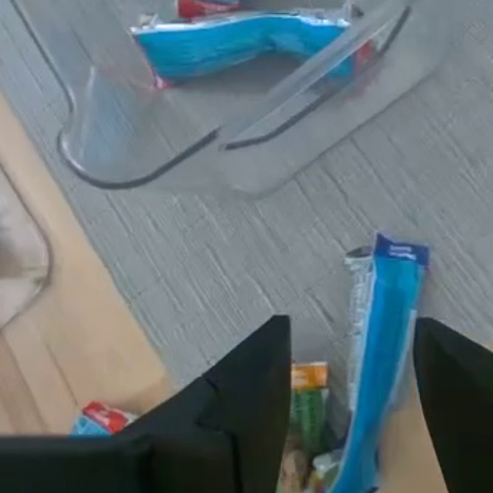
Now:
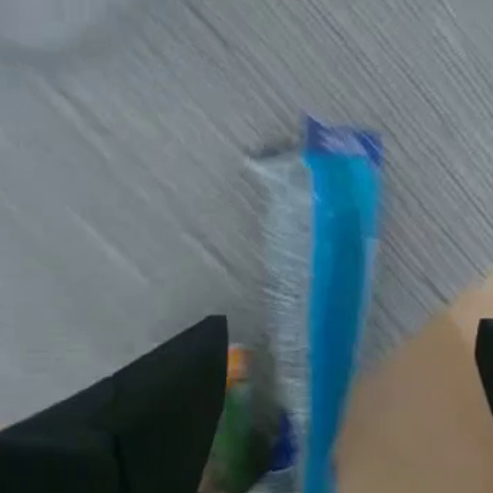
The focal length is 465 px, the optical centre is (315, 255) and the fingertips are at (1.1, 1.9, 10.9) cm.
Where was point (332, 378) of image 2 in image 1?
[380, 389]
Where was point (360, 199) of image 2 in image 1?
[406, 284]
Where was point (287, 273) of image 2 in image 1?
[358, 321]
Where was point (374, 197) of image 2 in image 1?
[417, 284]
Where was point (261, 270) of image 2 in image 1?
[346, 320]
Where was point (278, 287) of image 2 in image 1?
[354, 330]
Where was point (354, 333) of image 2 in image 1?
[396, 365]
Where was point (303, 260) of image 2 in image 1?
[365, 313]
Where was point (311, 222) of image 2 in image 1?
[372, 292]
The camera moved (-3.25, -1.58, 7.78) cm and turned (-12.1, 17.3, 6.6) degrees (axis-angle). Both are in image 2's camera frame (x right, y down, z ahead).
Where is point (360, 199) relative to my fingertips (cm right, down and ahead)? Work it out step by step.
Same point in image 1: (406, 284)
Lens distortion: small
Without the rotation = (406, 284) rotated by (12.1, -17.3, -6.6) degrees = (261, 182)
Disparity in x = 261 - 360 = -99 px
Pixels from centre = 261 - 315 = -54 px
Depth = (focal length * move right - pixels from centre * move ahead) / disparity = (465 * (-3.25) - (-54) * 7.78) / (-99) = (-1511.25 - (-420.12)) / (-99) = -1091.13 / (-99) = 11.0 cm
Right of the camera = (x - centre x) * depth / focal length = (360 - 315) * 11.0 / 465 = 1.1 cm
Down from the camera = (y - centre y) * depth / focal length = (199 - 255) * 11.0 / 465 = -1.3 cm
From the fingertips = (right, down, depth) - fingertips = (1.1, -1.3, 11.0) - (1.1, 1.9, 10.9) = (0.0, -3.2, 0.1) cm
If I closed now, would that point be between the fingertips? no
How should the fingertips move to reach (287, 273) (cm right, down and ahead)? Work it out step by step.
Same point in image 1: (358, 321)
Lens distortion: small
Without the rotation = (358, 321) rotated by (12.1, -17.3, -6.6) degrees = (218, 225)
Disparity in x = 218 - 287 = -69 px
Pixels from centre = 218 - 315 = -97 px
Depth = (focal length * move right - pixels from centre * move ahead) / disparity = (465 * (-3.25) - (-97) * 7.78) / (-69) = (-1511.25 - (-754.66)) / (-69) = -756.59 / (-69) = 11.0 cm
Right of the camera = (x - centre x) * depth / focal length = (287 - 315) * 11.0 / 465 = -0.7 cm
Down from the camera = (y - centre y) * depth / focal length = (273 - 255) * 11.0 / 465 = 0.4 cm
From the fingertips = (right, down, depth) - fingertips = (-0.7, 0.4, 11.0) - (1.1, 1.9, 10.9) = (-1.8, -1.5, 0.1) cm
If I closed now, would that point be between the fingertips? maybe
